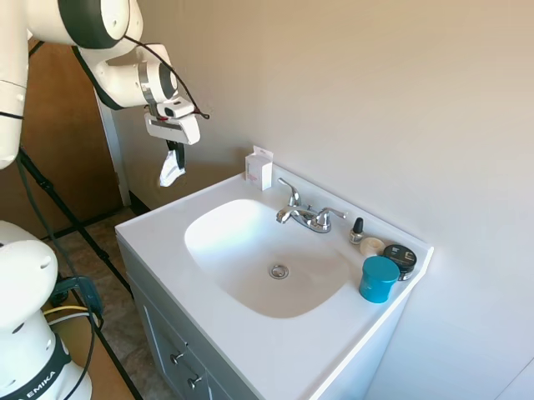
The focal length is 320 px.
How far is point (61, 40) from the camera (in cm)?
40.3
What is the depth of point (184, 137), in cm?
88.8
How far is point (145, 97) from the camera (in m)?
0.76
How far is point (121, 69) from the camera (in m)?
0.74
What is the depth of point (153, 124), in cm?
95.1
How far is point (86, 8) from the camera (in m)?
0.36
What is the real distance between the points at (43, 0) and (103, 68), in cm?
33.9
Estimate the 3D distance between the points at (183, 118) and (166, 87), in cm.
11.3
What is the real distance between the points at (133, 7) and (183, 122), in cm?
34.1
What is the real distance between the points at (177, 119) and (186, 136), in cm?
4.9
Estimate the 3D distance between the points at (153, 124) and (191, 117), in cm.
15.2
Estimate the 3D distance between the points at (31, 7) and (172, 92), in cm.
42.6
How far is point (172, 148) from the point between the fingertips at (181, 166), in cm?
6.4
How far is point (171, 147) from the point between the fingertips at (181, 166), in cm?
6.6
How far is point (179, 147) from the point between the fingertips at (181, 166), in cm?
7.2
